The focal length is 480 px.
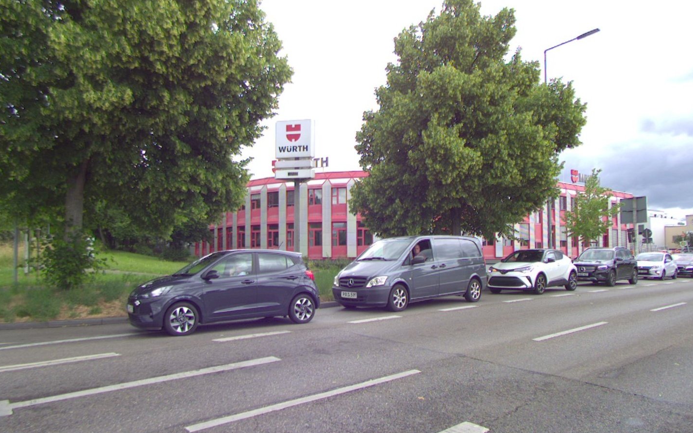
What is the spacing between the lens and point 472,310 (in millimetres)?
11219

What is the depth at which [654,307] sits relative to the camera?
1207 cm

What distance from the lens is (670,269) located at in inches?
1056

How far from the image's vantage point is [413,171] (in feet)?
63.2

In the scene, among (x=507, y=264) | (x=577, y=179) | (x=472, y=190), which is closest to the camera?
(x=507, y=264)

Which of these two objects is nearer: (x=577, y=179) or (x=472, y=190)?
(x=472, y=190)

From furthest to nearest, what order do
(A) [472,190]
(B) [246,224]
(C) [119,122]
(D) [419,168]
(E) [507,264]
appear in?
(B) [246,224], (D) [419,168], (A) [472,190], (E) [507,264], (C) [119,122]

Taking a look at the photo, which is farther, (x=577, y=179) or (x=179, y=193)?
(x=577, y=179)

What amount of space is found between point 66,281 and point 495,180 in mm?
13633

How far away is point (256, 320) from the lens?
31.6 ft

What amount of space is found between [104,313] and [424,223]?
1265 centimetres

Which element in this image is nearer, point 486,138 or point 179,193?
point 179,193

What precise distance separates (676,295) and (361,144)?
43.6 ft

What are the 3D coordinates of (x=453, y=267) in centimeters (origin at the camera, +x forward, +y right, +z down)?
(1297, 284, 131)

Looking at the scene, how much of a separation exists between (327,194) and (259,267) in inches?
1185

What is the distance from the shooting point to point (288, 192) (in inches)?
1723

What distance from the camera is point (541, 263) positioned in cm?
1654

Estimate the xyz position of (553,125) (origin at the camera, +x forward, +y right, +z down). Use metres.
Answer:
(18.42, 7.61, -3.21)

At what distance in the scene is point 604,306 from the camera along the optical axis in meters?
12.2

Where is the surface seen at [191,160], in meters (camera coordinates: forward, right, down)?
(11.03, -3.60, -1.25)

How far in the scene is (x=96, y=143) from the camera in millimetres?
9949

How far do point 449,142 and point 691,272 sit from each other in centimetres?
2253

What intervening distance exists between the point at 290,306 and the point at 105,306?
4703 millimetres
